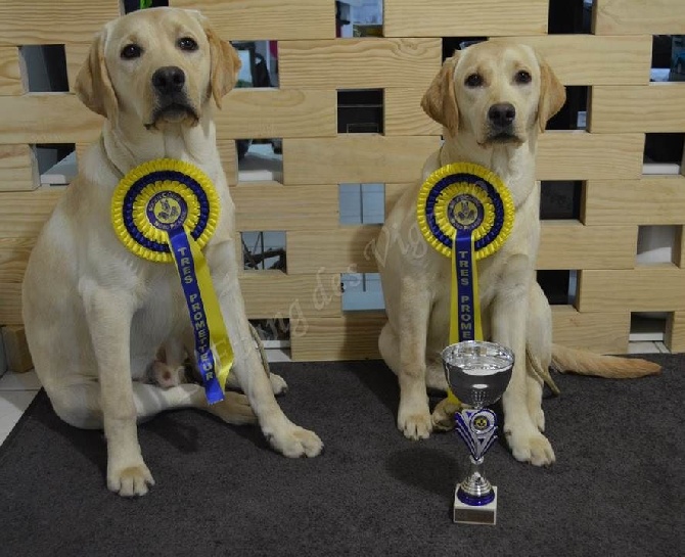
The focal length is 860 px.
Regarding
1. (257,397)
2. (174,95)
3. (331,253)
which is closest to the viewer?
(174,95)

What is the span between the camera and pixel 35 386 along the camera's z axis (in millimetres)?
3115

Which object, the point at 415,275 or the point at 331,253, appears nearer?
the point at 415,275

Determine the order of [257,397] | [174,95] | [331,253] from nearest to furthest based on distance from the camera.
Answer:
[174,95], [257,397], [331,253]

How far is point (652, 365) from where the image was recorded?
299 centimetres

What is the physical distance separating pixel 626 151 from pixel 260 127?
129 centimetres

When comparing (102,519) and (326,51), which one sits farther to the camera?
(326,51)

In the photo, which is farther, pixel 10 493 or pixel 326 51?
pixel 326 51

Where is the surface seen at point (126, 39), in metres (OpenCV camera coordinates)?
(-0.57, -0.63, 2.25)

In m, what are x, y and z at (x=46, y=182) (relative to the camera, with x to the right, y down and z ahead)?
(-1.09, -0.35, 3.15)

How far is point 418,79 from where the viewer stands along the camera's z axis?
9.64 ft

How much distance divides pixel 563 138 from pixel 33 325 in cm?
187

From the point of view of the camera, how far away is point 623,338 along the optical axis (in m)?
3.23

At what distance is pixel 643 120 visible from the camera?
2.99 metres

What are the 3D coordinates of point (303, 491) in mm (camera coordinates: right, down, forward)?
(-110, 594, 2396)

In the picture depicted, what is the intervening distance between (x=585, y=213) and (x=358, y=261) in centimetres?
84

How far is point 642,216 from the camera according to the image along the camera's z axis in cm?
309

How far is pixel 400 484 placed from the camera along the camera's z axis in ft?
7.89

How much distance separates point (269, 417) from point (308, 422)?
232 mm

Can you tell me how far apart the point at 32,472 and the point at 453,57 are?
1.74 m

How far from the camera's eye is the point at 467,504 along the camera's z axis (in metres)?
2.20

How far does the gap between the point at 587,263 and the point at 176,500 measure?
170cm

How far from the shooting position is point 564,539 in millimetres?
2148
